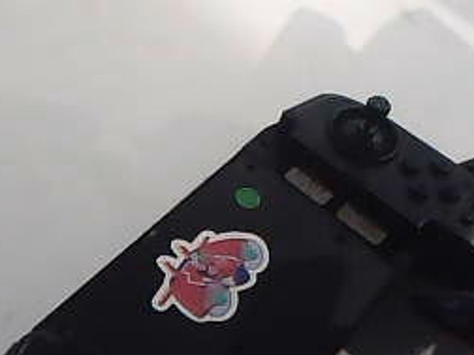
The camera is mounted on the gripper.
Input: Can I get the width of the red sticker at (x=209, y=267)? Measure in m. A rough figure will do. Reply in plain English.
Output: 0.03 metres wide.
